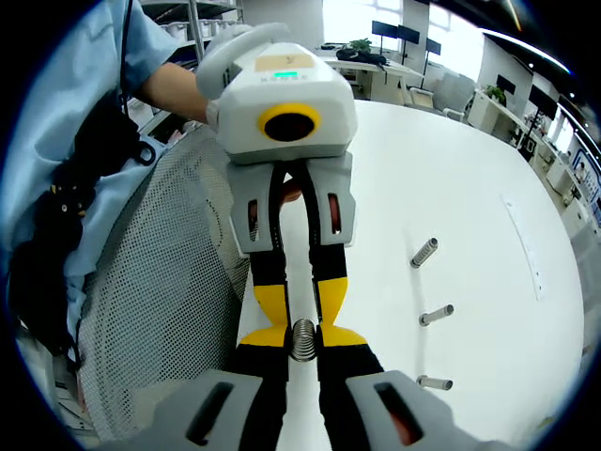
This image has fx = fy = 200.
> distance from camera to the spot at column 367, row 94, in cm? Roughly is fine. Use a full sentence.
The estimated depth of the spot at column 367, row 94 from the camera is 215 cm.
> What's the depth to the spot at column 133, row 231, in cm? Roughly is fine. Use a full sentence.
The spot at column 133, row 231 appears at a camera distance of 16 cm.
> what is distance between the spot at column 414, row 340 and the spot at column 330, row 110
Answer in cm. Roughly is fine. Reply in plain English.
Straight-line distance, the spot at column 414, row 340 to the spot at column 330, row 110: 25 cm.
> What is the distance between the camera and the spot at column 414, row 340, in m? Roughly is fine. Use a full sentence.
The depth of the spot at column 414, row 340 is 0.19 m.
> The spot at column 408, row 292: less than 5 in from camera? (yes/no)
no
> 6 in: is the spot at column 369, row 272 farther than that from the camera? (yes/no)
yes
